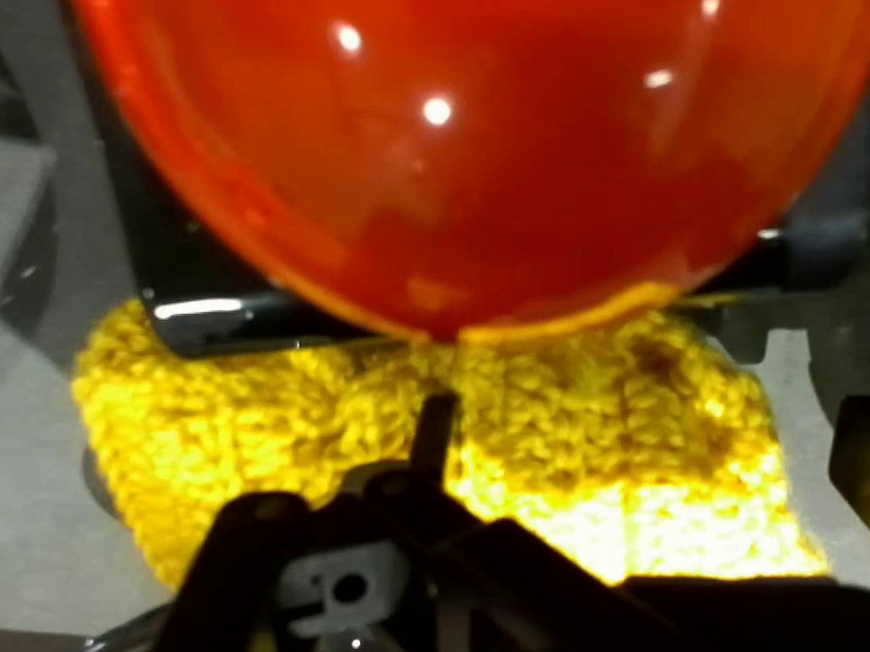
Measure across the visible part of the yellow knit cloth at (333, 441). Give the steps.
True size ~ 15.0 cm
Opposite edges: (90, 444), (774, 437)
Size in the image = sqrt((774 - 90)**2 + (444 - 437)**2) = 684 px
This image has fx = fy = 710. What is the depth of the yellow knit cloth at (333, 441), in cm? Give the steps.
Depth = focal length * true size / size in the image = 710 * 15.0 / 684 = 15.6 cm
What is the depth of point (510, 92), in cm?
6.9
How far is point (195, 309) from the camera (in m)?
0.10
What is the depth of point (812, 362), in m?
0.20
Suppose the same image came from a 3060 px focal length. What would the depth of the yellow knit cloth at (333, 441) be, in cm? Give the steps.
Depth = focal length * true size / size in the image = 3060 * 15.0 / 684 = 67.1 cm
